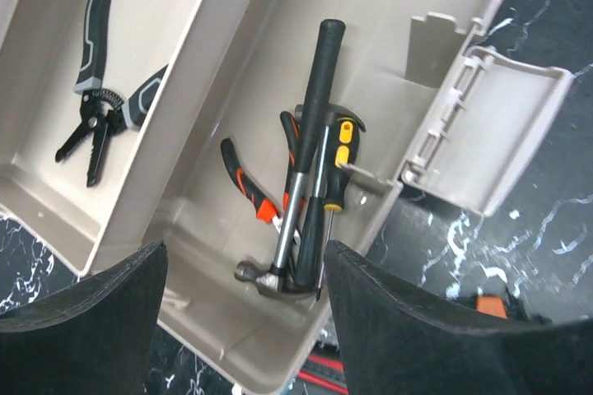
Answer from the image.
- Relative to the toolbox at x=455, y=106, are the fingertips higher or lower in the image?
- Lower
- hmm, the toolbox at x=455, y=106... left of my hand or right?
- Right
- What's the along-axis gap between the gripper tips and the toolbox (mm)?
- 93 millimeters
